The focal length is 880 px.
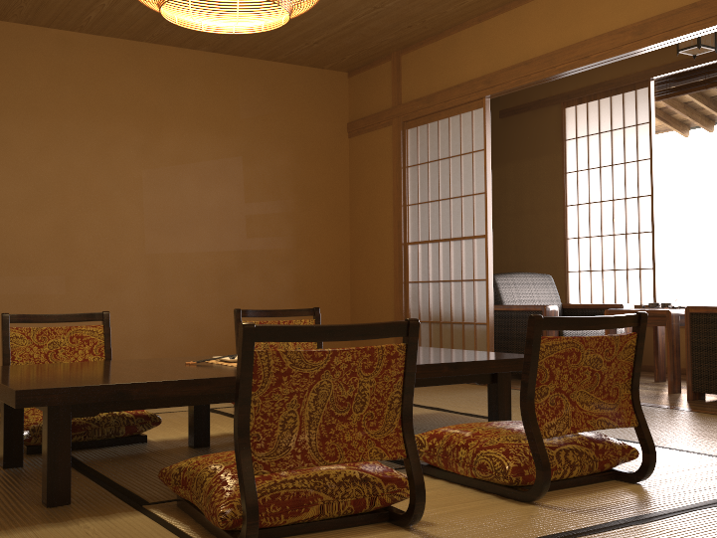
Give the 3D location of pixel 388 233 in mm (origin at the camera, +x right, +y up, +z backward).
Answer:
(235, 281, -6916)

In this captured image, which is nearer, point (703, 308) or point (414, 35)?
point (703, 308)

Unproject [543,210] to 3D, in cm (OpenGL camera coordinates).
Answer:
(166, 53, -783)

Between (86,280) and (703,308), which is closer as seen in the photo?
(703,308)

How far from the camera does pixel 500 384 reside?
351 centimetres

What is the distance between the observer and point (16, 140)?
610 centimetres

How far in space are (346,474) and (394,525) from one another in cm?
18

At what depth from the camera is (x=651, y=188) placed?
6770mm

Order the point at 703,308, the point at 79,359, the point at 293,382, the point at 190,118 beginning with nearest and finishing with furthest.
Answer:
the point at 293,382 < the point at 79,359 < the point at 703,308 < the point at 190,118

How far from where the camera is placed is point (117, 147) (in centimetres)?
645

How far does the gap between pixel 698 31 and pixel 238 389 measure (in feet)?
11.2

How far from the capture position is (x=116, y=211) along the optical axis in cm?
643

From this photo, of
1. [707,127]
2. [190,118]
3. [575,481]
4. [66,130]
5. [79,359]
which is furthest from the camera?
[707,127]

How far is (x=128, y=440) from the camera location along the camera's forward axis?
3.71m

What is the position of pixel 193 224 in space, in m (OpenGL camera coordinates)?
(-1.25, 0.34, -6.72)

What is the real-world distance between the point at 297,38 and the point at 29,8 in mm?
1823

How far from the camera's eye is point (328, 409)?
2193 millimetres

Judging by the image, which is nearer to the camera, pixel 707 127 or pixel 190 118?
pixel 190 118

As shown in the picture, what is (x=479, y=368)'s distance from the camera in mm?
3321

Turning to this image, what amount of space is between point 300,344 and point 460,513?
7.83ft

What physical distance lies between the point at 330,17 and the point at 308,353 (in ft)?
14.1

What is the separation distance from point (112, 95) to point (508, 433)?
4.62m

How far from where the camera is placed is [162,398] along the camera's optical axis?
2824 mm
